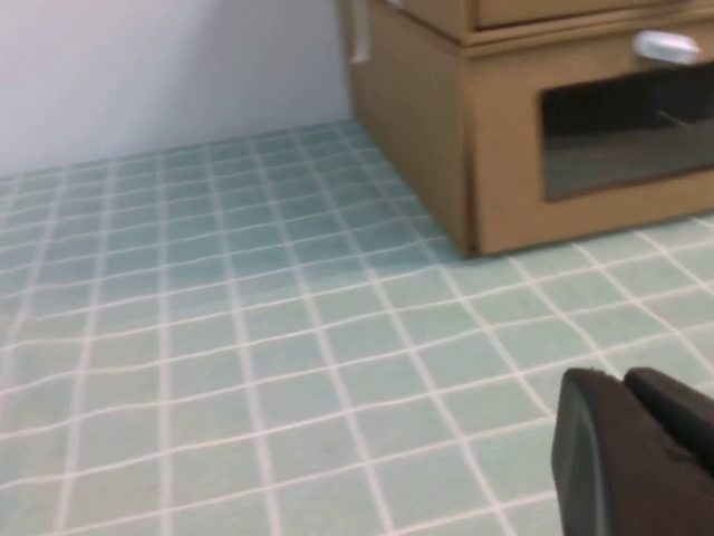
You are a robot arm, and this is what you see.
Point to a pale wall, then give the depth in cm. If it isn't there, say "null".
(169, 67), 69.0 cm
Depth to pixel (103, 364), please.
41.3 cm.
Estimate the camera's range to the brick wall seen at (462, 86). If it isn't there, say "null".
null
